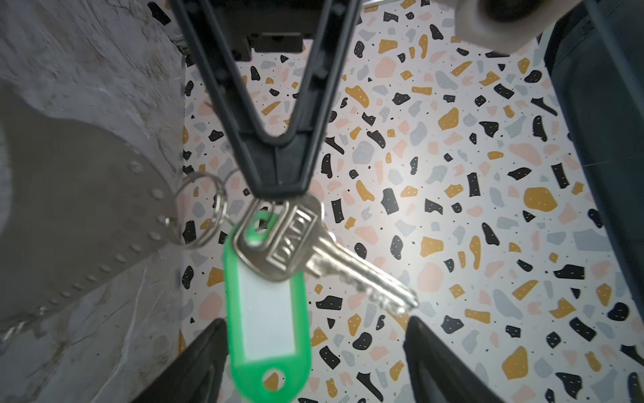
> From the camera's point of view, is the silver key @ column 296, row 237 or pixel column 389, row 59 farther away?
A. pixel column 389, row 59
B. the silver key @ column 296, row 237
A. pixel column 389, row 59
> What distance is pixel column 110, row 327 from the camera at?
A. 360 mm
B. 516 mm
A. 360 mm
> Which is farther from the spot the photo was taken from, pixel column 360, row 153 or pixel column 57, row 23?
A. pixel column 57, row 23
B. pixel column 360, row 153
B. pixel column 360, row 153
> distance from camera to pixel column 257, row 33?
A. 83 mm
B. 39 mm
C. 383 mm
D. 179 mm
A. 83 mm
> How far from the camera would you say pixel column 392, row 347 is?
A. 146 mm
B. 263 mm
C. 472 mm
C. 472 mm
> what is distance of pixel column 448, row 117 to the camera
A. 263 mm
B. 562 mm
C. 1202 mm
B. 562 mm
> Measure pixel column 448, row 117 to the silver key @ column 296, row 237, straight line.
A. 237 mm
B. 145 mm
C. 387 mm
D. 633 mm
D. 633 mm
